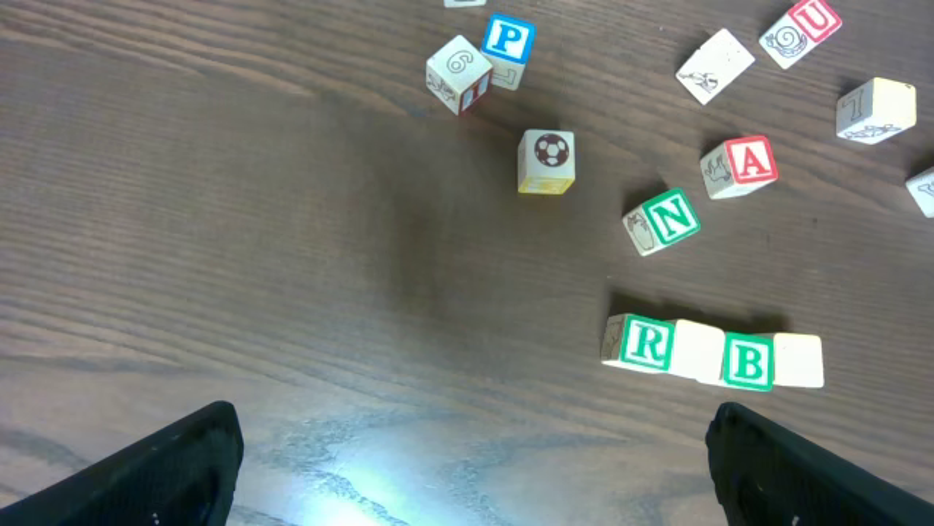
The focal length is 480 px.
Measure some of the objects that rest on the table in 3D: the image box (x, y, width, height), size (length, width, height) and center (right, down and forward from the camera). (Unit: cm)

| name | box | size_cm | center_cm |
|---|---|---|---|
| wooden alphabet block | [601, 314, 73, 60] | [3.1, 3.0, 3.0] | [10.0, 4.9, 28.1] |
| wooden alphabet block | [518, 130, 57, 64] | [3.2, 3.1, 3.1] | [4.7, -6.1, 29.7] |
| wooden alphabet block | [622, 188, 78, 68] | [3.2, 2.9, 3.0] | [12.0, -2.4, 29.7] |
| wooden alphabet block | [426, 35, 66, 80] | [3.3, 3.1, 3.1] | [-0.5, -11.6, 30.4] |
| wooden alphabet block | [700, 136, 79, 63] | [3.2, 3.2, 3.1] | [17.6, -6.0, 30.8] |
| wooden alphabet block | [482, 13, 54, 78] | [3.3, 3.0, 3.1] | [2.5, -13.5, 31.0] |
| wooden alphabet block | [676, 29, 78, 76] | [3.0, 3.0, 3.2] | [16.6, -13.1, 32.0] |

